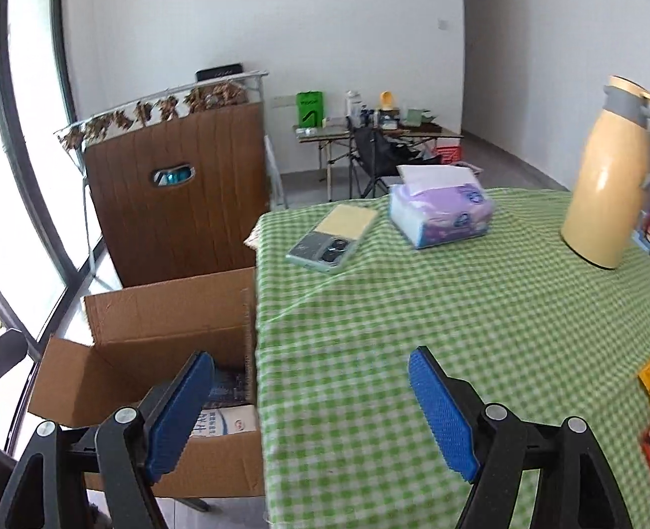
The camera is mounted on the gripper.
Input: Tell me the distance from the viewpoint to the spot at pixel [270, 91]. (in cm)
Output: The spot at pixel [270, 91] sits about 201.4 centimetres away.
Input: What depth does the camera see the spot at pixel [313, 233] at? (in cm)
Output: That's 43.8 centimetres.
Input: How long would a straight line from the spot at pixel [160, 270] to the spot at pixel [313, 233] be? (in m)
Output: About 0.385 metres, straight-line.
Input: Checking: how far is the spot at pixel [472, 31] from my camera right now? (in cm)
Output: It's about 283.0 centimetres away.
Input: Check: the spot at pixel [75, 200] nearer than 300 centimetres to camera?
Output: yes
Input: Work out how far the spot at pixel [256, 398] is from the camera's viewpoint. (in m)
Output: Depth: 0.264 metres.
